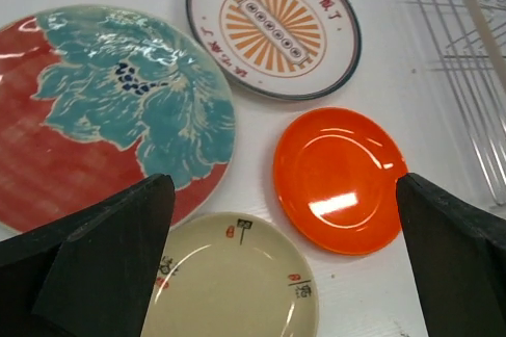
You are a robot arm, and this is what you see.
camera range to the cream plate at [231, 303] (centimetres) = 33
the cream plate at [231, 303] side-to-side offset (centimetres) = 5 left
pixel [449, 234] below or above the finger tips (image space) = below
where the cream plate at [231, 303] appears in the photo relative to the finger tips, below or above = below
